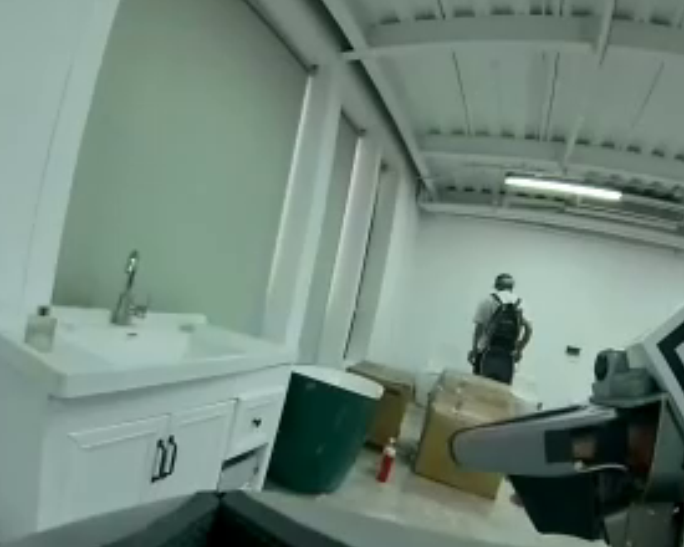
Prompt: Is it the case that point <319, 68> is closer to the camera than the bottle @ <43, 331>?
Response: No.

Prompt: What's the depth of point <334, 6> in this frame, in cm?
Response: Approximately 211.8 cm.

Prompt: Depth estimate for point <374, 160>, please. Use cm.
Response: Approximately 355.8 cm.

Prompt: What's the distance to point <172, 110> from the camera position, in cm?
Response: Approximately 144.8 cm.

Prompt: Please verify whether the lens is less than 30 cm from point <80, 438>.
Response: No.

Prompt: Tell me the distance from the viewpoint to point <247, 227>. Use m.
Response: Approximately 2.116 m.

